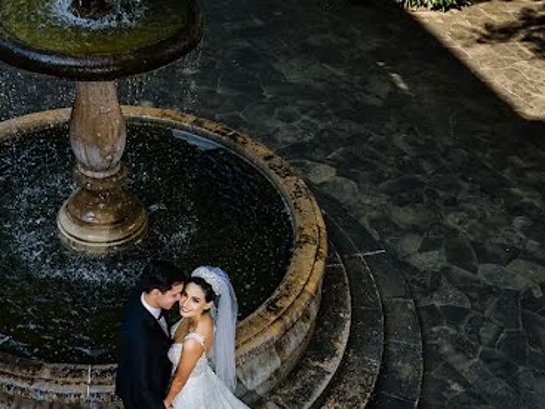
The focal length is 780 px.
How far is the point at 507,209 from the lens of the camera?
9109 millimetres

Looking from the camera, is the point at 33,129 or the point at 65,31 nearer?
the point at 65,31

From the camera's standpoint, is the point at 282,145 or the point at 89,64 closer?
the point at 89,64

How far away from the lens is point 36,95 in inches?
402

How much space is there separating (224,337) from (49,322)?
2001 mm

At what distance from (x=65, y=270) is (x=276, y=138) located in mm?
3755

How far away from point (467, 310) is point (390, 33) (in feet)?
19.4

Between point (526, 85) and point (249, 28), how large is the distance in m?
4.03

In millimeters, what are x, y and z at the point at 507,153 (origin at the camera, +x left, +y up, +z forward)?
(-2832, 592, 10064)

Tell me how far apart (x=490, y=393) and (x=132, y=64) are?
415cm

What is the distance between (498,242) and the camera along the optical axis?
8654mm

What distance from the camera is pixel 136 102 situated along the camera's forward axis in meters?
10.3

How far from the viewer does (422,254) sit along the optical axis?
8.35 meters

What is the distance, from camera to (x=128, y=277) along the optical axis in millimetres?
6872

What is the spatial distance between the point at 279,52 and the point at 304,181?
386cm

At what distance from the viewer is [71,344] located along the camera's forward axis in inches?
244

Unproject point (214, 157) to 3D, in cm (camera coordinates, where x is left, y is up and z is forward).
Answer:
(62, 48, 828)

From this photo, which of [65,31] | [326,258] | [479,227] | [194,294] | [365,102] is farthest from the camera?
[365,102]

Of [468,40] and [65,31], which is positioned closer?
[65,31]

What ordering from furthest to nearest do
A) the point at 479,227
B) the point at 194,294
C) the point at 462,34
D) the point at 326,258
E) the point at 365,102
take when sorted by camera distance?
the point at 462,34 > the point at 365,102 > the point at 479,227 > the point at 326,258 > the point at 194,294

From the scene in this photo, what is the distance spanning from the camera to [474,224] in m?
8.84

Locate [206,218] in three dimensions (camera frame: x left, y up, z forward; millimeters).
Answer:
(649, -141, 7638)

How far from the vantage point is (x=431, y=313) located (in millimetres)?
7688
